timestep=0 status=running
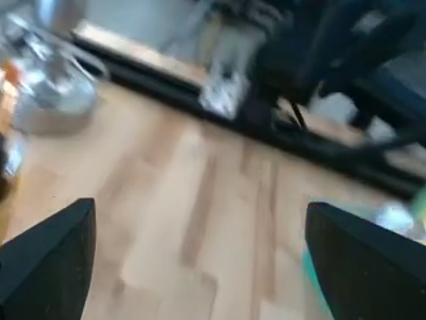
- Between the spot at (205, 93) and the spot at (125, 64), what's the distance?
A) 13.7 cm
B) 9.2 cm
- A) 13.7 cm
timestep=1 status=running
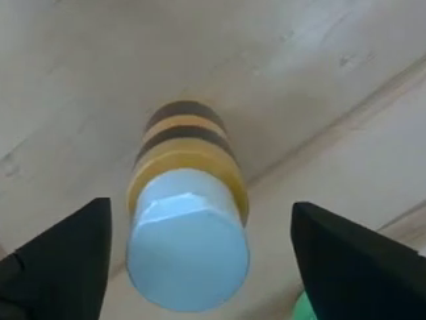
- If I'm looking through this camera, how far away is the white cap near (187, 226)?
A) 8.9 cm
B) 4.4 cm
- A) 8.9 cm
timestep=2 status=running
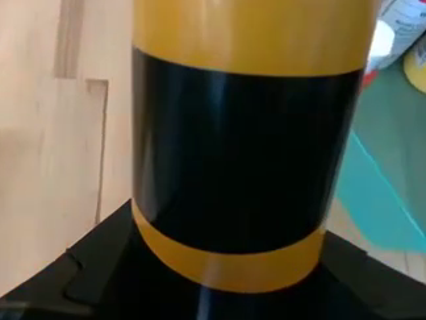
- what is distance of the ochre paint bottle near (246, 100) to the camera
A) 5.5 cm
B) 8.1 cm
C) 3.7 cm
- A) 5.5 cm
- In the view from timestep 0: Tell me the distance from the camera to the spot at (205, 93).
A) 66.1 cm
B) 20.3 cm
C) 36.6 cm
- A) 66.1 cm
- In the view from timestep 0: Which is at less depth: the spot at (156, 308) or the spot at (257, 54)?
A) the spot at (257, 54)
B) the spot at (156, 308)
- B) the spot at (156, 308)
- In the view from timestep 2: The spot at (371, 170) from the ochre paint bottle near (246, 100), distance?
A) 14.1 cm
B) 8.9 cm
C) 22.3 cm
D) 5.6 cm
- C) 22.3 cm
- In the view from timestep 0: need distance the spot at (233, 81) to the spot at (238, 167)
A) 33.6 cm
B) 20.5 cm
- B) 20.5 cm
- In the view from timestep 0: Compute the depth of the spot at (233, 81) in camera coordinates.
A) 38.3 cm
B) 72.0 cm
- B) 72.0 cm
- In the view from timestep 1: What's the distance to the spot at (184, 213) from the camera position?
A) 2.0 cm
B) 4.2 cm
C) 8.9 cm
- C) 8.9 cm
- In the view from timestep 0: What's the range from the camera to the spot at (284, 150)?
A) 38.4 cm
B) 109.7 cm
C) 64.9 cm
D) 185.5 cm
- C) 64.9 cm
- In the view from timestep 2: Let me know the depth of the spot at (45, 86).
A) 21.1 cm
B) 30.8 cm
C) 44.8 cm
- B) 30.8 cm
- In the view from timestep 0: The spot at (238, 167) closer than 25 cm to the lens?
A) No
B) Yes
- A) No
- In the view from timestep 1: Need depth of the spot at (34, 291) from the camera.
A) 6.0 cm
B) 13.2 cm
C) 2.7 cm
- A) 6.0 cm
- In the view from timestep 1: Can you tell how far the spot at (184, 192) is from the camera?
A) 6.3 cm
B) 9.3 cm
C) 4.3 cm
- B) 9.3 cm
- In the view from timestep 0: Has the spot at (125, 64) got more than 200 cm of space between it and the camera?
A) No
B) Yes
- A) No
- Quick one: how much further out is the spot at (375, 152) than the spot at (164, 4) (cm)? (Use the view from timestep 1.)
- 2.7 cm.
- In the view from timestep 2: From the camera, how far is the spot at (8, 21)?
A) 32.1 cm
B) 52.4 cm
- A) 32.1 cm
